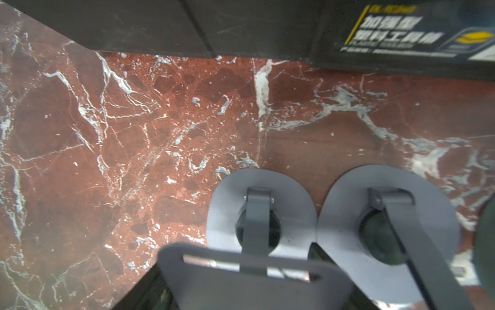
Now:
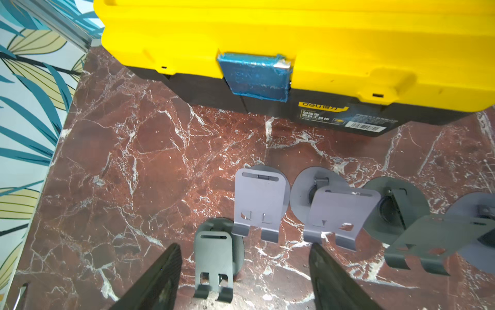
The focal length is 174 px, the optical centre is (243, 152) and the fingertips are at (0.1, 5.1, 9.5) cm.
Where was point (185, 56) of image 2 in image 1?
out of view
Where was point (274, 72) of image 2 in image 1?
out of view
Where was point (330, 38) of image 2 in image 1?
out of view
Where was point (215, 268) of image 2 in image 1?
out of view
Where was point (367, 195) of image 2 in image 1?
out of view
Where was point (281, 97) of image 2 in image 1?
out of view
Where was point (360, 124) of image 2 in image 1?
out of view
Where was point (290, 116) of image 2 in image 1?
[315, 51]
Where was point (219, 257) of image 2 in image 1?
out of view
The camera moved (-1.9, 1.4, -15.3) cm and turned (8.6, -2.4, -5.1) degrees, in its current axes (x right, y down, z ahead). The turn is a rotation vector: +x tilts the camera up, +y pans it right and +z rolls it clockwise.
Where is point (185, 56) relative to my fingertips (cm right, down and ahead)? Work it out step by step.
Same point in image 1: out of view, so can't triangulate
Depth ≈ 16.5 cm
Right of the camera ≈ -5.5 cm
Down from the camera ≈ -8.5 cm
From the fingertips = (right, down, depth) − fingertips = (-5.5, -8.5, 16.5) − (0.1, 5.1, 9.5) = (-5.6, -13.6, 7.0) cm
If I closed now, would that point be between the fingertips? no
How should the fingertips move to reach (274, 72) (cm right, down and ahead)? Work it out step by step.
Same point in image 1: out of view, so can't triangulate
Depth ≈ 14.8 cm
Right of the camera ≈ 2.7 cm
Down from the camera ≈ -6.3 cm
From the fingertips = (right, down, depth) − fingertips = (2.7, -6.3, 14.8) − (0.1, 5.1, 9.5) = (2.6, -11.4, 5.3) cm
If I closed now, would that point be between the fingertips? no
